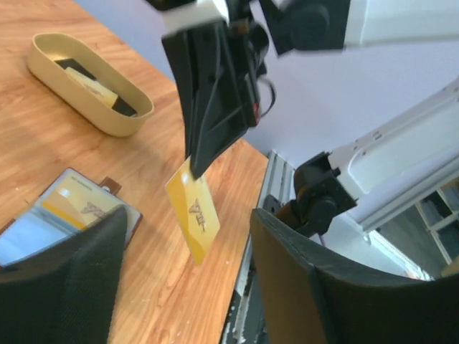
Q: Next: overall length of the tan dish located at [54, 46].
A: about 19.7 cm
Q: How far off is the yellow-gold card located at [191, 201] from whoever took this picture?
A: about 25.3 cm
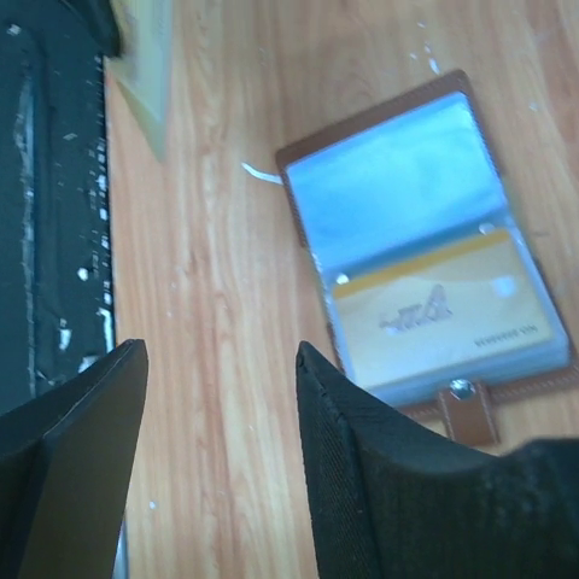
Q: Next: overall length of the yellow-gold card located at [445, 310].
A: about 8.6 cm
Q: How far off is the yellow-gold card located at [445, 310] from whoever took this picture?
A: about 23.6 cm
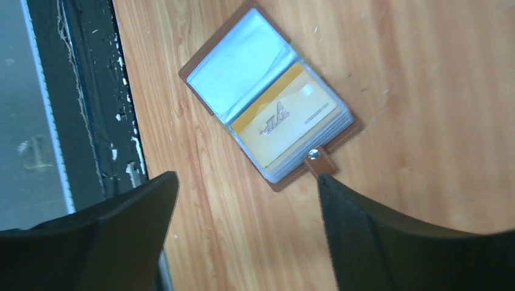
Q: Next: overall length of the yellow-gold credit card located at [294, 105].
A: about 8.5 cm
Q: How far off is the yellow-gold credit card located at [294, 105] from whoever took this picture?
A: about 22.8 cm
